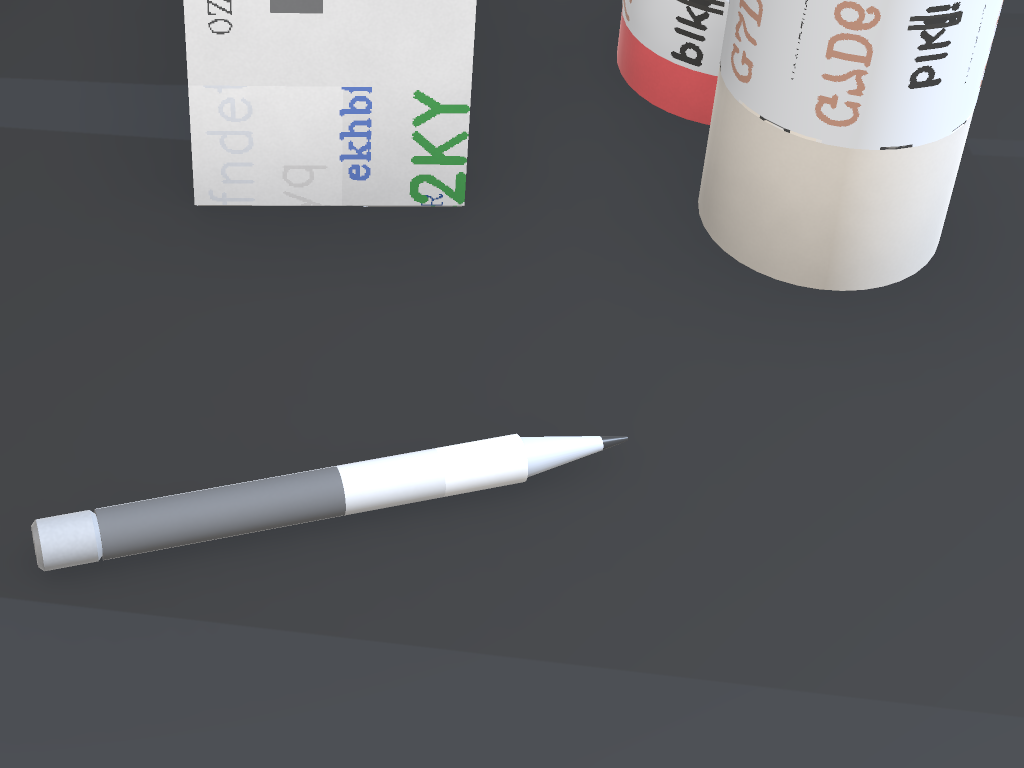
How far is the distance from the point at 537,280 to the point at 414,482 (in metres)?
0.08

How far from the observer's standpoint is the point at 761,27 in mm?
417

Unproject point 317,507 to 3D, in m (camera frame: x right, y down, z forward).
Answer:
(-0.038, 0.024, 0.374)

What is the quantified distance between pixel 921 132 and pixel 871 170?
0.01m

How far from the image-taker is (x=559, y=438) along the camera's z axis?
39.1 centimetres

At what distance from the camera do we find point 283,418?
40.2 cm

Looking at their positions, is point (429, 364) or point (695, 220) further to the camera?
point (695, 220)

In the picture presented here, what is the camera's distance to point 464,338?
42.6cm

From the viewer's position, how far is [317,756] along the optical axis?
336 mm

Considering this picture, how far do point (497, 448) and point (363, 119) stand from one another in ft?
0.33

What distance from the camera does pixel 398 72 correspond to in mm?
437

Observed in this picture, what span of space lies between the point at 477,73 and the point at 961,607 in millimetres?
211

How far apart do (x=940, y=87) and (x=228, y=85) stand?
6.30 inches

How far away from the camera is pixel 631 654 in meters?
0.36

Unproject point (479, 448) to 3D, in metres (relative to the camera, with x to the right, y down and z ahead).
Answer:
(-0.007, 0.013, 0.384)

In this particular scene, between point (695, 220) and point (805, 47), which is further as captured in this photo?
point (695, 220)

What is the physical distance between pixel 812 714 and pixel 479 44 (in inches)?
9.41

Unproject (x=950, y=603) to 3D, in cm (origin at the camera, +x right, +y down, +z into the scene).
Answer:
(8.7, 4.3, 37.4)

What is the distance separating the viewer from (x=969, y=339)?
438mm

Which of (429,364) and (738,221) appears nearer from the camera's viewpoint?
(429,364)

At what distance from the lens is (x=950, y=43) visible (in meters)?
0.41
